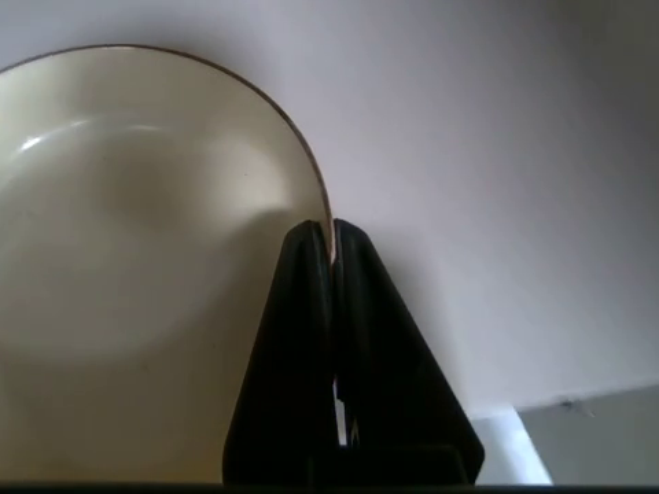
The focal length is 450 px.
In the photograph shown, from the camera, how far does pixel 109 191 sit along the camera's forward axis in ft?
0.521

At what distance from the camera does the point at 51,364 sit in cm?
14.6

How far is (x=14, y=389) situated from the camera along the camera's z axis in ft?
0.470

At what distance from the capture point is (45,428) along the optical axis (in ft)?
0.457

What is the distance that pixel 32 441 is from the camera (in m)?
0.137
